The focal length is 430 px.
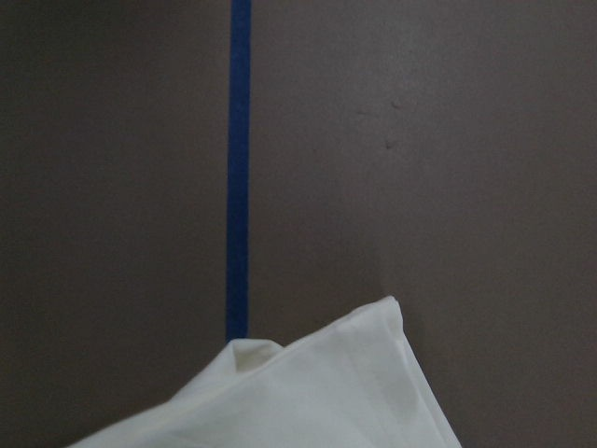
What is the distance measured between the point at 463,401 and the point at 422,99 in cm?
14.8

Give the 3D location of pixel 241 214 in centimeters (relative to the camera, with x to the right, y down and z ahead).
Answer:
(-2.8, -0.4, 20.4)

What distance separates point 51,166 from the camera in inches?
7.87

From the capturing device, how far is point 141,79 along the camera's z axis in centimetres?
21.0

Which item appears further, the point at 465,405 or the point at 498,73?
the point at 498,73

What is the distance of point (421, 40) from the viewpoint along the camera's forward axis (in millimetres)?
226

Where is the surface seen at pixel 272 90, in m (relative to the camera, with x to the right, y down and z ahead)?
(-0.013, -0.066, 0.215)

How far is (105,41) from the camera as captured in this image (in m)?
0.211

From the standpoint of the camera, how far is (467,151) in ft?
0.717

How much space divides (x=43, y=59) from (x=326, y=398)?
20.5 centimetres

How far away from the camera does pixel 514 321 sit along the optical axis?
0.679 feet

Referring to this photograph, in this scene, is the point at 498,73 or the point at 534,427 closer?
the point at 534,427

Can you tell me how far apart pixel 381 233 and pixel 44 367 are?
162mm

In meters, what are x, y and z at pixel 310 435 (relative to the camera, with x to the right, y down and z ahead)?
(0.004, 0.086, 0.175)

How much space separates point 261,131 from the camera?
21.1 centimetres

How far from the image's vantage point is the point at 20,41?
0.207m

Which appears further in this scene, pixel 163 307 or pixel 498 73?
pixel 498 73

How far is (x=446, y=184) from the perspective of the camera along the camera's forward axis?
0.705 ft

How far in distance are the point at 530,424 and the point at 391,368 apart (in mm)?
76

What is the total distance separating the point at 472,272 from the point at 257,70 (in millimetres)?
145

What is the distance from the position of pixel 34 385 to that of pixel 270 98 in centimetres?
16.8
